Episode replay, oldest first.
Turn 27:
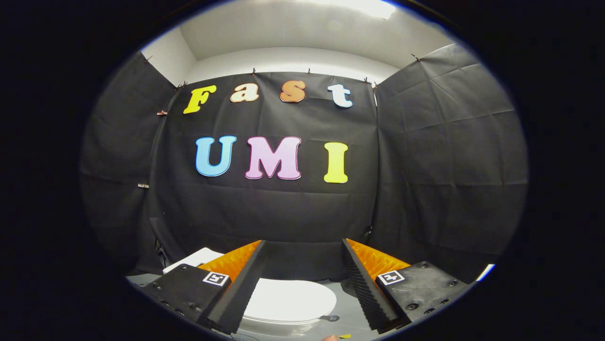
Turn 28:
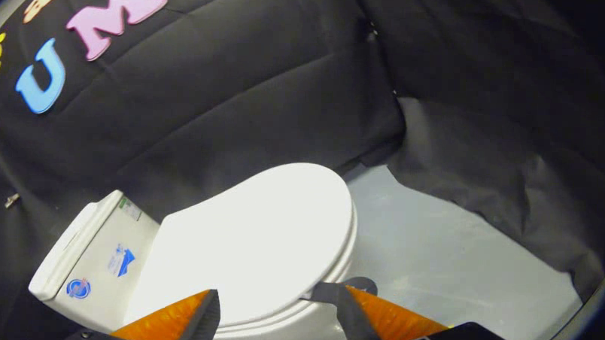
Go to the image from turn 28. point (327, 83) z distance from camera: 849mm
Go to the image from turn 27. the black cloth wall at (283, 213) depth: 954mm
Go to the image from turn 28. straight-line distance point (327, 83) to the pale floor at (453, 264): 776mm
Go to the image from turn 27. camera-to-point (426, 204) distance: 696mm
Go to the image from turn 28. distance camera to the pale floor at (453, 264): 397mm
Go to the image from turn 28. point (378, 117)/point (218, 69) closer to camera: point (218, 69)
